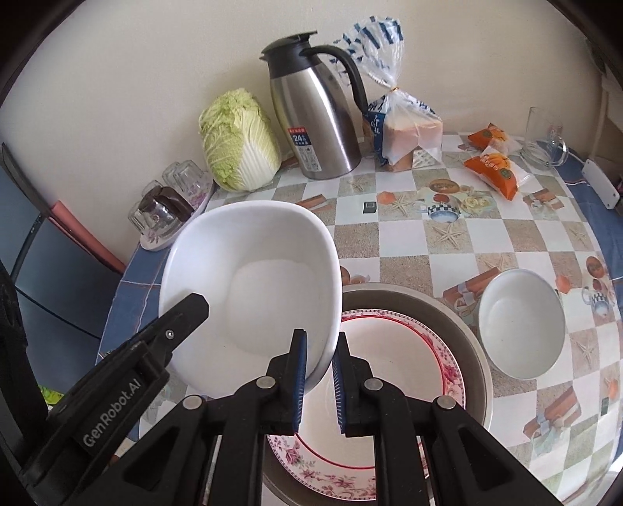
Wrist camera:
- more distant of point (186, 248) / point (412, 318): Point (412, 318).
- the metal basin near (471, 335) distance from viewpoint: 18cm.
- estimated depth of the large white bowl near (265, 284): 17cm.
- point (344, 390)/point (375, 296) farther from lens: Point (375, 296).
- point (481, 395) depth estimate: 15cm.
